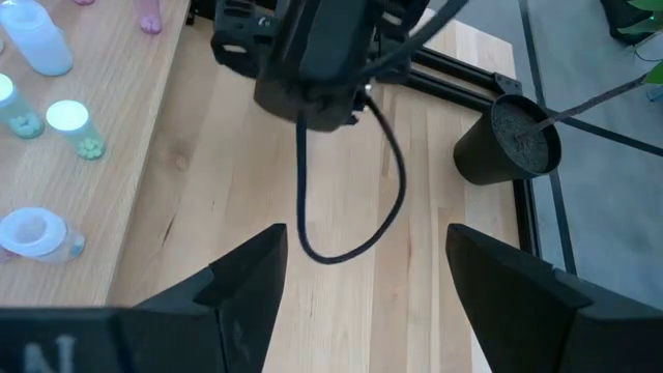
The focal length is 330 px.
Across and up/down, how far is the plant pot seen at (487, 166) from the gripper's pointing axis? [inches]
Right 8.0 in / down 3.2 in.
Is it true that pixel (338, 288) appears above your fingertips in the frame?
No.
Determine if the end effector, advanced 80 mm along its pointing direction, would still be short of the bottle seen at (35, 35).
Yes.
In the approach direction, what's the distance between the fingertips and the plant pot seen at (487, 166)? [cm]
34.9 cm.
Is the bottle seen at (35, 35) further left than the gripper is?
Yes.
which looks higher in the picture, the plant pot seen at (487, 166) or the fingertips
The plant pot seen at (487, 166).
